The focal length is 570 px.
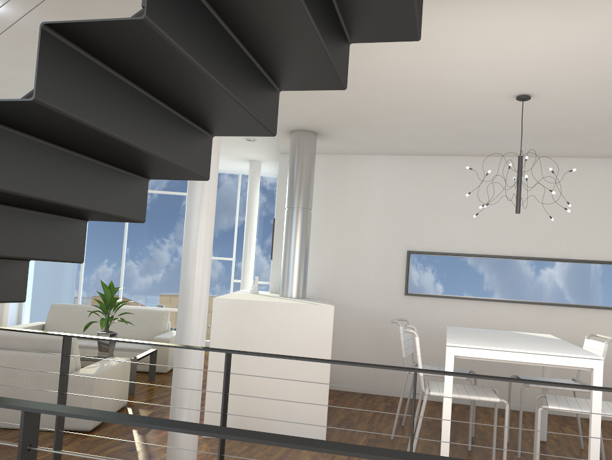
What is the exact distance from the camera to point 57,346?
3454 millimetres

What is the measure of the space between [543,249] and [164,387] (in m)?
3.47

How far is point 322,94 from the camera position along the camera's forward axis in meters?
3.76

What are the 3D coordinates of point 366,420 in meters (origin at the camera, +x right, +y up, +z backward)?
(0.44, -1.39, -4.15)

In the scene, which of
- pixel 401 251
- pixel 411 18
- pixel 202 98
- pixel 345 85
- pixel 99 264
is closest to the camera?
pixel 202 98

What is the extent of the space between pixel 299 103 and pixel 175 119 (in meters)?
2.25

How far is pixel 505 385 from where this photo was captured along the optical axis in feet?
16.1

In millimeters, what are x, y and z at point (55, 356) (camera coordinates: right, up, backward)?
(-1486, -750, -3384)

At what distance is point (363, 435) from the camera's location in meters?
3.73

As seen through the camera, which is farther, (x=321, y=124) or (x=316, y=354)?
(x=321, y=124)

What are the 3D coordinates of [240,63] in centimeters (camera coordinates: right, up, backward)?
(-19, 49, -170)

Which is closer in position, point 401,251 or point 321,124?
point 321,124

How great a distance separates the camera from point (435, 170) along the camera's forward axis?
5238mm

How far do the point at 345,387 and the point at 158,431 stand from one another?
7.06ft

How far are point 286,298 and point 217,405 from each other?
110 cm

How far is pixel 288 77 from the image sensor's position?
76.4 inches

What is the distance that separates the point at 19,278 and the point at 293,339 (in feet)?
5.66

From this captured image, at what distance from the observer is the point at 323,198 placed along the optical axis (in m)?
5.46

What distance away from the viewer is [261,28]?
158 centimetres

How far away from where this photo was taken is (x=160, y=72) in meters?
1.49

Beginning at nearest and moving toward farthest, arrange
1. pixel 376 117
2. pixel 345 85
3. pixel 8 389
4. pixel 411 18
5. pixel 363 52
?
pixel 411 18 < pixel 345 85 < pixel 363 52 < pixel 8 389 < pixel 376 117

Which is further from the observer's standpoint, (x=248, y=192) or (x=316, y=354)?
(x=248, y=192)

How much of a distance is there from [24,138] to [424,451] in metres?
2.88
